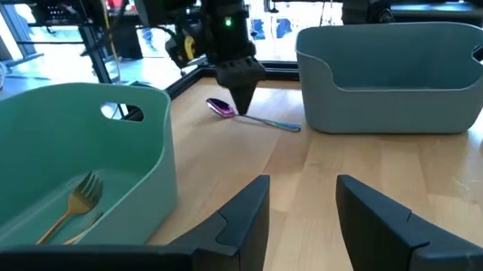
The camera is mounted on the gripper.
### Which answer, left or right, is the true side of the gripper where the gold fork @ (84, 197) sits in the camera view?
left

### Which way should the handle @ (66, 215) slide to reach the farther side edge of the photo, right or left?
right

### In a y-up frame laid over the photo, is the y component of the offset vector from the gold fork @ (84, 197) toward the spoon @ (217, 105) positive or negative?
positive

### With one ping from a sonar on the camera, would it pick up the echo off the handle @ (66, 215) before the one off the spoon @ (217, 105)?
yes

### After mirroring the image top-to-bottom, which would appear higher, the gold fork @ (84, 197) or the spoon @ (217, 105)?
the gold fork

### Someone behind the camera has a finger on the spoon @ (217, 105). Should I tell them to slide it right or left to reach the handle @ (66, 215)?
left

